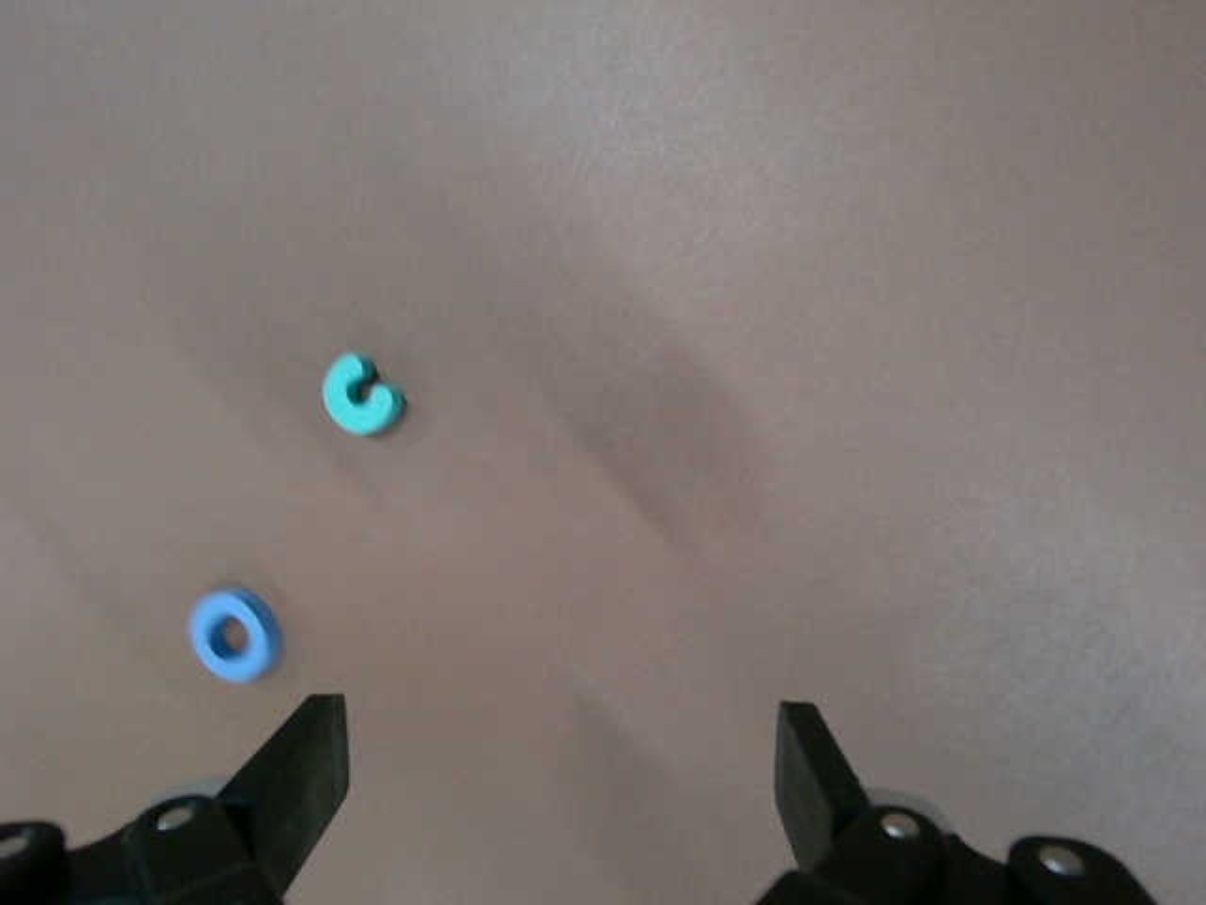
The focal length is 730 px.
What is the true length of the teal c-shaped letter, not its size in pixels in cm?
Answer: 2.8 centimeters
